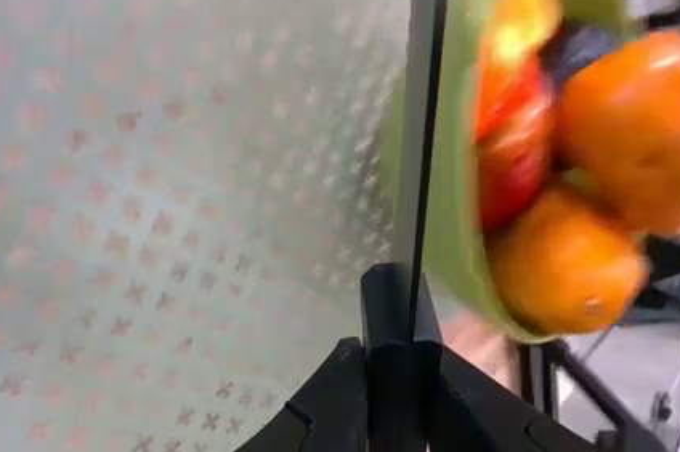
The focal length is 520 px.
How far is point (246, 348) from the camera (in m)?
0.379
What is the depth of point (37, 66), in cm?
25.7
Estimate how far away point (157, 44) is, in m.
0.296
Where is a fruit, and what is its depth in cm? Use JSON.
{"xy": [563, 257], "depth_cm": 17.7}
